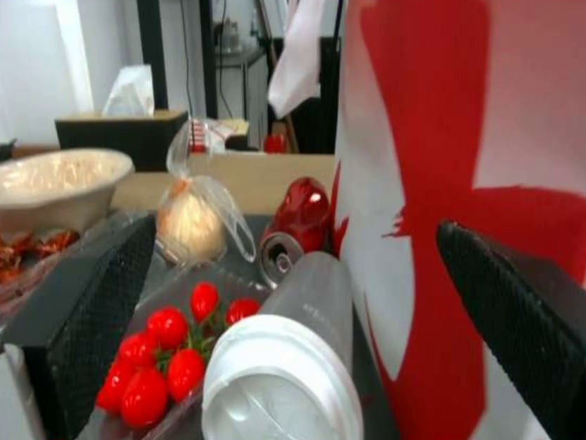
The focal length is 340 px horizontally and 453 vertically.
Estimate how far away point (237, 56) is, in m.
1.670
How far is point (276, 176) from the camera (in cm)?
62.9
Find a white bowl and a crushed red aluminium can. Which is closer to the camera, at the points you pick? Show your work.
White bowl: at (77, 174), depth: about 48.7 cm
Crushed red aluminium can: at (298, 229), depth: about 35.2 cm
Compare the depths: 35.2 < 48.7
Answer: crushed red aluminium can
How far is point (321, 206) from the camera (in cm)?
40.3
